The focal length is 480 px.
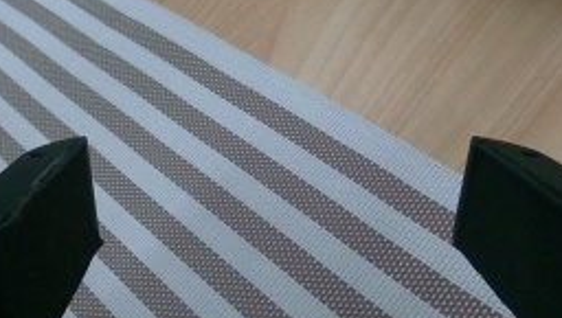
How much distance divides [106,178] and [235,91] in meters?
0.073

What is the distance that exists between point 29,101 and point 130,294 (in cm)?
12.9

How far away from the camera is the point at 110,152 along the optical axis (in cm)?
22.3

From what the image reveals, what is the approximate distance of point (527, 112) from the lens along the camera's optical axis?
0.195m

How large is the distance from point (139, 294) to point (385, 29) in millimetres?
161

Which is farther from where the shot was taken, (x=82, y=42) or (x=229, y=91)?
(x=82, y=42)

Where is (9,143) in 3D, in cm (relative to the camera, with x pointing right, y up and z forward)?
(-14.1, 0.8, 23.8)

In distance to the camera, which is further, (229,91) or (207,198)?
(229,91)

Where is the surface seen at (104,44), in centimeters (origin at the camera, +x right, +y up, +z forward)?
(-9.7, 6.3, 25.8)

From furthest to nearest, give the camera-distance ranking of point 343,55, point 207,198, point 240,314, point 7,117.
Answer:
point 7,117 > point 343,55 > point 207,198 > point 240,314

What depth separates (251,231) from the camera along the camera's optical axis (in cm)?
19.2

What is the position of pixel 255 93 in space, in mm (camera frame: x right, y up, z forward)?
(-12, 30, 224)

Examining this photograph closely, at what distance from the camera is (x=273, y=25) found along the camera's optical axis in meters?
0.242

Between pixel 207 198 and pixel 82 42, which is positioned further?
pixel 82 42

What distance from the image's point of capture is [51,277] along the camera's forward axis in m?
0.078

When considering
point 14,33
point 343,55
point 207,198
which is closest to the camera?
point 207,198

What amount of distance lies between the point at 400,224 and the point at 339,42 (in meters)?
0.094

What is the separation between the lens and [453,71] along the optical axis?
0.210m

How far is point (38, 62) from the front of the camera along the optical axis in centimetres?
26.2

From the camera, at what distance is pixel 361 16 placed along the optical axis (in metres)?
0.234

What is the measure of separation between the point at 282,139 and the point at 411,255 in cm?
7.2

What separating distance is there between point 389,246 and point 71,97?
176mm

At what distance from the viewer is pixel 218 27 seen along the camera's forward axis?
0.815 ft
